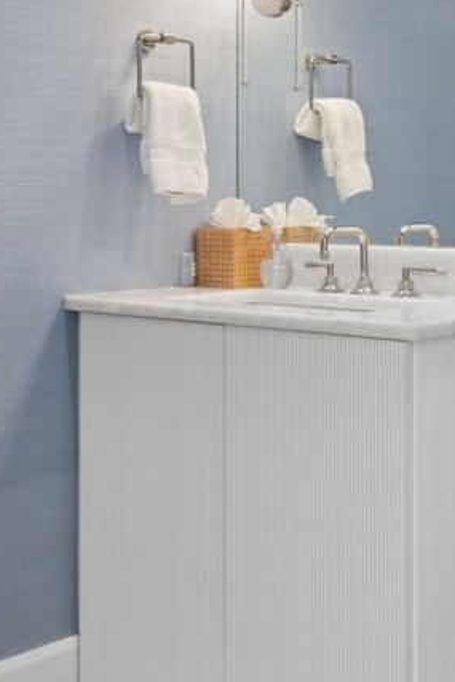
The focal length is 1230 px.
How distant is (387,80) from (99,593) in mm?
1241

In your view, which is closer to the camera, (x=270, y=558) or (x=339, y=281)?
(x=270, y=558)

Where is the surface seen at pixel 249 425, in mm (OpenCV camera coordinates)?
(41, 151, 2262)

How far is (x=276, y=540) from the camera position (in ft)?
7.35

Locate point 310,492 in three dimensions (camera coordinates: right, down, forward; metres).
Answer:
(0.14, 0.26, 2.18)

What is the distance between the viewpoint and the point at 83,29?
2.54m

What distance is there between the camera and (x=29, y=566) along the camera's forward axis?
2576 millimetres

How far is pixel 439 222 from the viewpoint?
2.57 meters

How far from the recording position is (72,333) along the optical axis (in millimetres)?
2599

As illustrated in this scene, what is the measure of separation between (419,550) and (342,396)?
0.91ft

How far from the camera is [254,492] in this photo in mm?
2268

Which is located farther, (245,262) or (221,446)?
(245,262)

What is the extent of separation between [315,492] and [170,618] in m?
0.47

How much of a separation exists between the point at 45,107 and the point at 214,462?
2.60 ft

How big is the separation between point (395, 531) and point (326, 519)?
15cm

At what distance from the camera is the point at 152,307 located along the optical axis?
240 centimetres

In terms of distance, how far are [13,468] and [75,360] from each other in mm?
259

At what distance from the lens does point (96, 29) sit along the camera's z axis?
8.41 ft

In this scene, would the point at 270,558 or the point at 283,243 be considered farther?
the point at 283,243

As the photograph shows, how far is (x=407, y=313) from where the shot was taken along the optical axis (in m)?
2.31

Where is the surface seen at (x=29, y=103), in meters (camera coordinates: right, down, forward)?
(-0.40, -0.48, 2.45)
